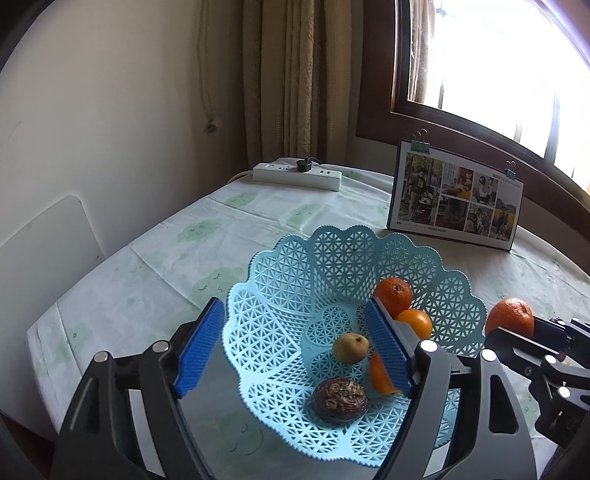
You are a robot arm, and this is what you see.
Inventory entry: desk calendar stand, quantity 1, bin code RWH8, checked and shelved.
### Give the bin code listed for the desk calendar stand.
RWH8

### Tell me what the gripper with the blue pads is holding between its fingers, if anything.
Nothing, it's open

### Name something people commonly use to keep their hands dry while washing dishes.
Rubber gloves

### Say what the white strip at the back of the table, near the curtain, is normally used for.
Powering several electrical devices

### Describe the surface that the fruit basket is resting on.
It is on a table covered with a pale cloth that has a faint green leafy pattern.

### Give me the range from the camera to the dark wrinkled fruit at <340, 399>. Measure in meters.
0.115

